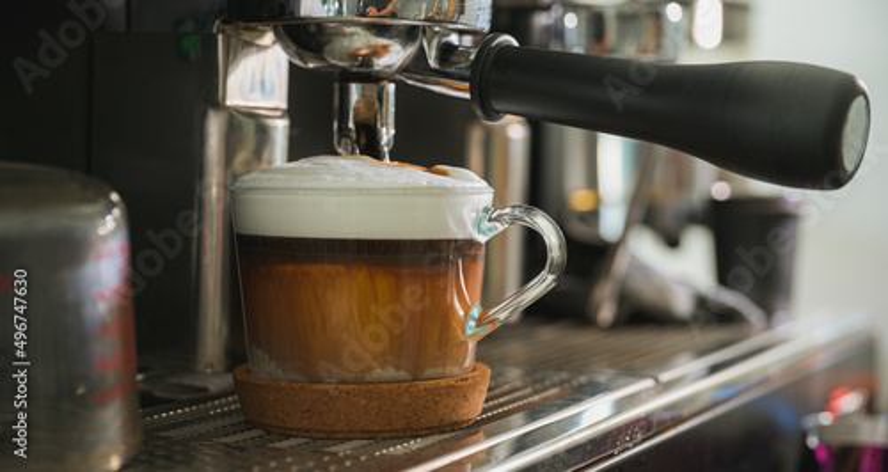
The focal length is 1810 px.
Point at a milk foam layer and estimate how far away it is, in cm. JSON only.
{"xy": [359, 201], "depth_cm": 58.7}
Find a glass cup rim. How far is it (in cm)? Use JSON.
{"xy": [364, 190], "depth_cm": 58.7}
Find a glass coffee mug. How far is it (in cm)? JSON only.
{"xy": [372, 270], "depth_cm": 59.4}
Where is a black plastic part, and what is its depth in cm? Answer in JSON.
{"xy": [693, 107], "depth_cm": 58.3}
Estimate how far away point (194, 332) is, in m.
0.688
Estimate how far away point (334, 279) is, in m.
0.594
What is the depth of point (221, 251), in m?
0.688
